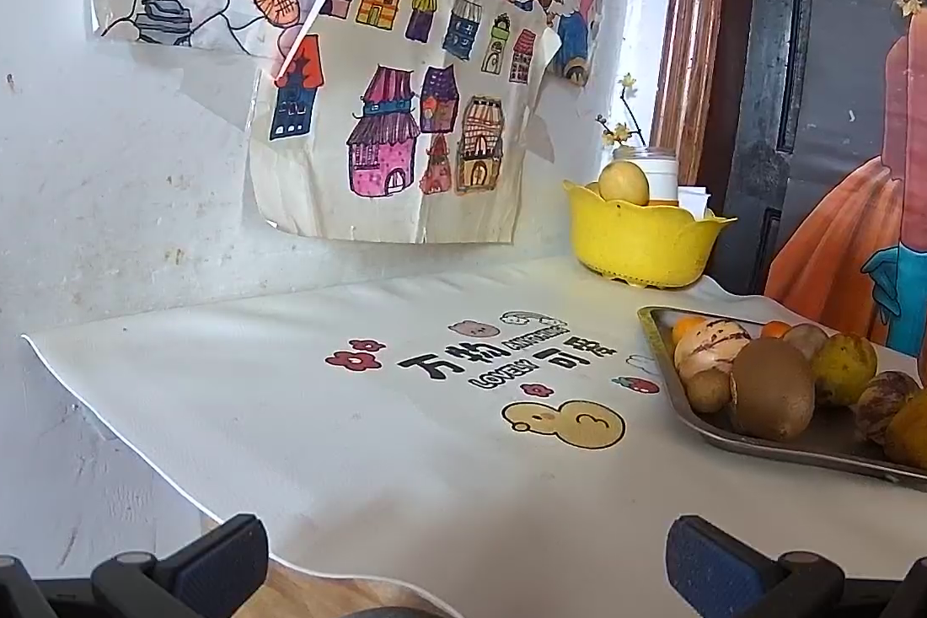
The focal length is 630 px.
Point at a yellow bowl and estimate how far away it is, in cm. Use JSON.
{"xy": [645, 246], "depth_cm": 67.7}
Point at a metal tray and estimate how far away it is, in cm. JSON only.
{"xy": [851, 459], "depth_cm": 29.3}
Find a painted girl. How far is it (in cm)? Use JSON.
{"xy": [917, 261], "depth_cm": 83.0}
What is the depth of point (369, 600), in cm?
18.5
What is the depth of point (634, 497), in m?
0.257
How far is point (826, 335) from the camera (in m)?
0.457
